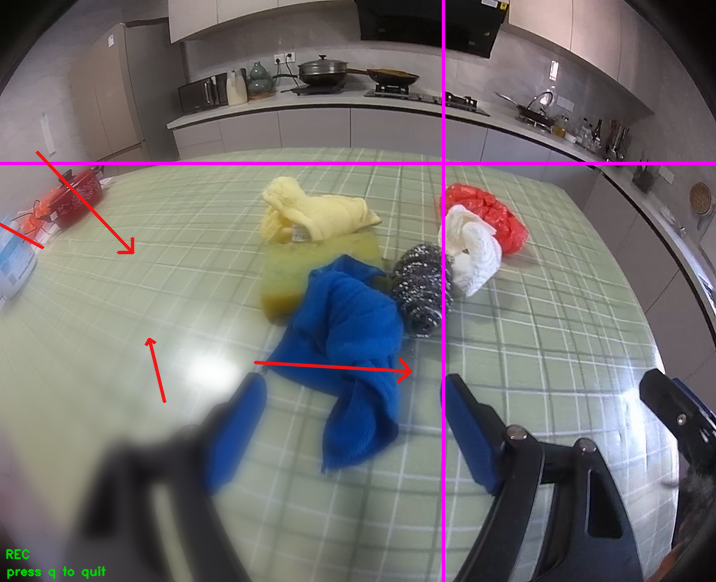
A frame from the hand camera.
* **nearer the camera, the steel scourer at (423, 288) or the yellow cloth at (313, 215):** steel scourer
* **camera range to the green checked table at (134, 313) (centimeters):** 21.0
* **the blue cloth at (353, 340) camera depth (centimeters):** 15.3
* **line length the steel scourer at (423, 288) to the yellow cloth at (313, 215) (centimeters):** 11.8
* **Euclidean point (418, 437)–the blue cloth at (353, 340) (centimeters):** 7.4
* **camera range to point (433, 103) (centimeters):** 113.3
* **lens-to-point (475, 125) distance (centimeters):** 112.0
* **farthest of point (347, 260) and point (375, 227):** point (375, 227)
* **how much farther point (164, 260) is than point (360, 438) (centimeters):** 12.0
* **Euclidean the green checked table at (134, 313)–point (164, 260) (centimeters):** 7.6
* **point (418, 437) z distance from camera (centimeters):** 15.1
